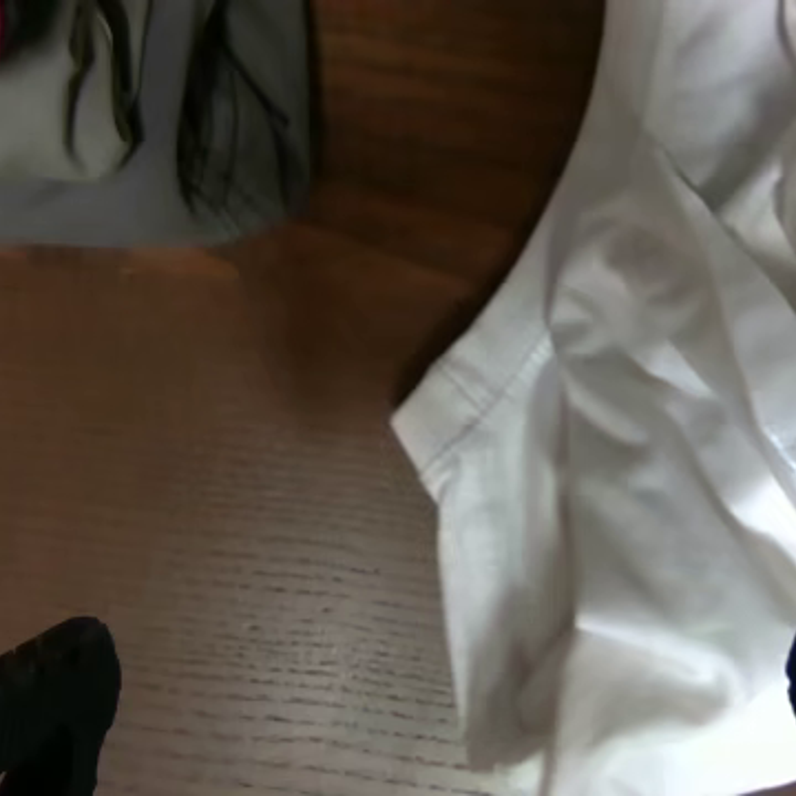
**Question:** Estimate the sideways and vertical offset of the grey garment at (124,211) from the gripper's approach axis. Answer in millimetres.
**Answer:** 80 to the left / 37 up

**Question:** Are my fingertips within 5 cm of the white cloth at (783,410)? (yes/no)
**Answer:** no

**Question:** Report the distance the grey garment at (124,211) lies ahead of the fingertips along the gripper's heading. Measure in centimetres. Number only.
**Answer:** 10.5

